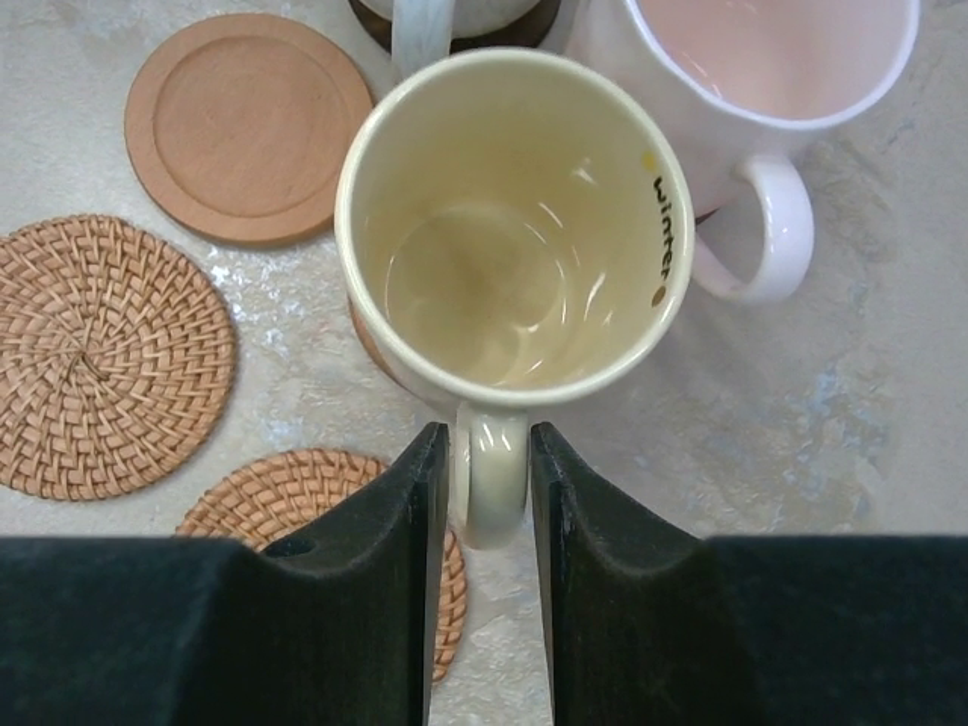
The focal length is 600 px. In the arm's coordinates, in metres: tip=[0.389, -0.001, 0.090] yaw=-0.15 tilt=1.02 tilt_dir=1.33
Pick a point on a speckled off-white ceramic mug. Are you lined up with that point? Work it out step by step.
Speckled off-white ceramic mug: pixel (516, 210)
Spot straight below the gripper: (489, 434)
Gap right in the picture ≈ 0.011 m
Gap up in the picture ≈ 0.066 m
Picture right, in the arm's axes = (cos(yaw), sin(yaw)) = (cos(-0.15), sin(-0.15)) = (0.989, -0.149)
Picture up, in the arm's axes = (-sin(yaw), cos(yaw)) = (0.149, 0.989)
Move = gap right * picture right + gap up * picture up = 0.011 * (0.989, -0.149) + 0.066 * (0.149, 0.989) = (0.021, 0.064) m
New position = tip + move = (0.389, -0.001) + (0.021, 0.064) = (0.410, 0.063) m
Length of the move = sqrt(0.021^2 + 0.064^2) = 0.067 m
Lined up (within 0.02 m)? 0.067 >= 0.02, so no
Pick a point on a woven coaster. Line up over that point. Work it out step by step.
Woven coaster: pixel (118, 336)
Spot straight below the gripper: (489, 434)
Gap right in the picture ≈ -0.120 m
Gap up in the picture ≈ 0.034 m
Picture right, in the arm's axes = (cos(yaw), sin(yaw)) = (cos(-0.15), sin(-0.15)) = (0.989, -0.149)
Picture up, in the arm's axes = (-sin(yaw), cos(yaw)) = (0.149, 0.989)
Move = gap right * picture right + gap up * picture up = -0.120 * (0.989, -0.149) + 0.034 * (0.149, 0.989) = (-0.114, 0.052) m
New position = tip + move = (0.389, -0.001) + (-0.114, 0.052) = (0.275, 0.051) m
Length of the move = sqrt((-0.114)^2 + 0.052^2) = 0.125 m
Lined up before moving (within 0.02 m)? 0.125 >= 0.02, so no
